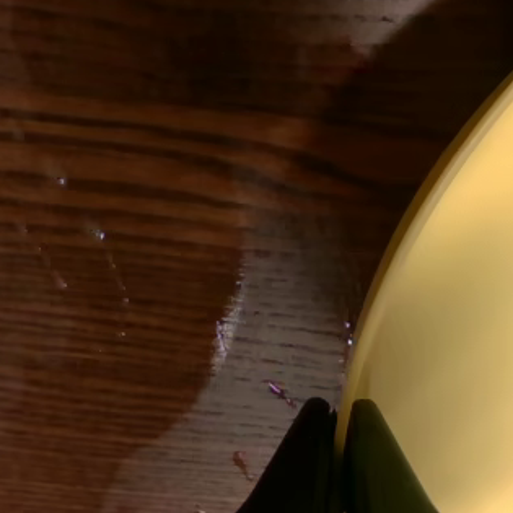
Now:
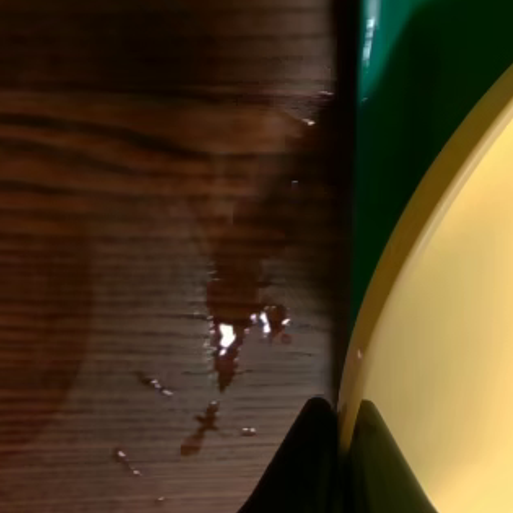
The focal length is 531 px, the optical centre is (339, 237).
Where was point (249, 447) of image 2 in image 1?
hidden
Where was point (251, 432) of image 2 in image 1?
hidden
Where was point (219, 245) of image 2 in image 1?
[366, 267]
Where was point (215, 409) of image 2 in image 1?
hidden
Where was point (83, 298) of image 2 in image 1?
[231, 307]
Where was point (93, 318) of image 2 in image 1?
[237, 326]
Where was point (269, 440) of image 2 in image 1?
hidden
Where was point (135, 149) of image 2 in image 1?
[303, 171]
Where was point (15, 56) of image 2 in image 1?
[209, 79]
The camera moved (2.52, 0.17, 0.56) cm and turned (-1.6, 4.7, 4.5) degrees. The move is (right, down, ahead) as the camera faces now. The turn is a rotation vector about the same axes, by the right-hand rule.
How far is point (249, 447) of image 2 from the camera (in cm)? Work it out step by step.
In image 1: hidden, so can't triangulate
Depth by eye ≈ 15.5 cm
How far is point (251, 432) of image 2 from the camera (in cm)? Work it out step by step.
In image 1: hidden, so can't triangulate
Depth by eye ≈ 15.3 cm
